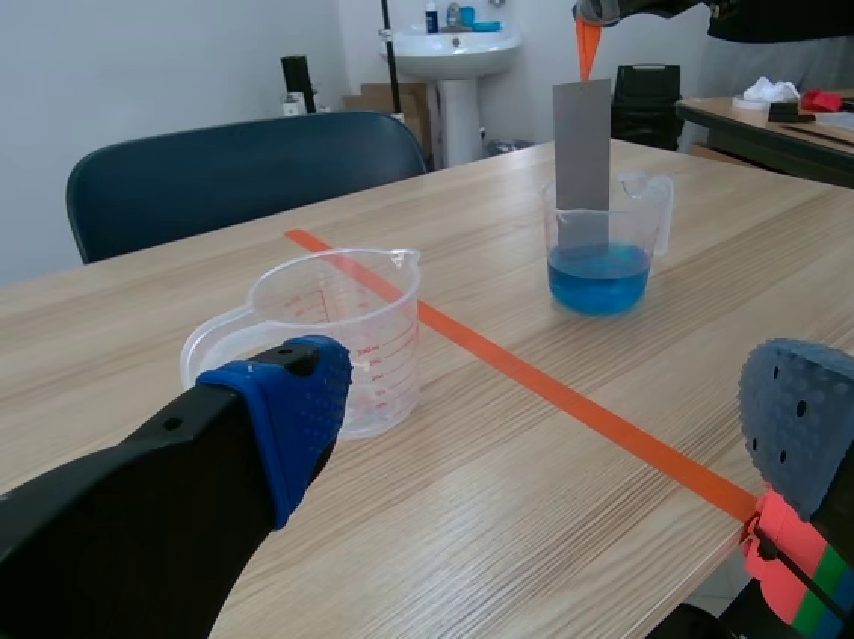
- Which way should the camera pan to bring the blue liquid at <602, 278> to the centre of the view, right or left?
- right
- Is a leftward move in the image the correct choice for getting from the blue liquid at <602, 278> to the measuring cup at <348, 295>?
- yes
